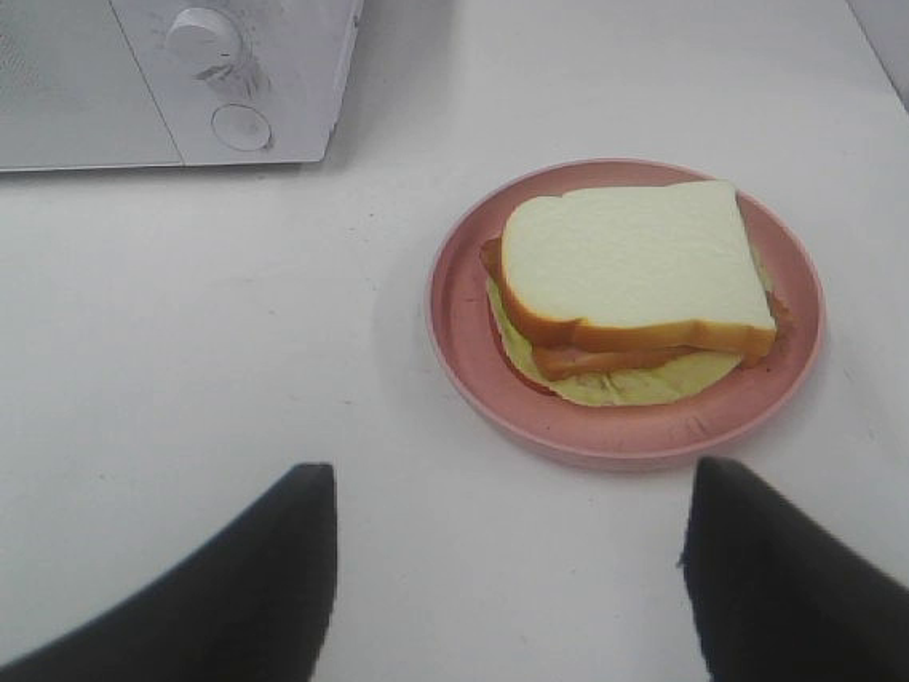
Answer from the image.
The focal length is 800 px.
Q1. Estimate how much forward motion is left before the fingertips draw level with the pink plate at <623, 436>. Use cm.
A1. 24.5 centimetres in the pointing direction.

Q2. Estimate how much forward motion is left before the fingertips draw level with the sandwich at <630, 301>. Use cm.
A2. 26.7 centimetres in the pointing direction.

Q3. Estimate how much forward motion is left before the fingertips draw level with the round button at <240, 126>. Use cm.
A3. 41.1 centimetres in the pointing direction.

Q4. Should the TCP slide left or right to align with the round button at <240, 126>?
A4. left

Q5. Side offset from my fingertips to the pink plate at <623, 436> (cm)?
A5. Around 6.1 centimetres to the right.

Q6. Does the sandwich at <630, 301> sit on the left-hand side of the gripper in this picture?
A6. no

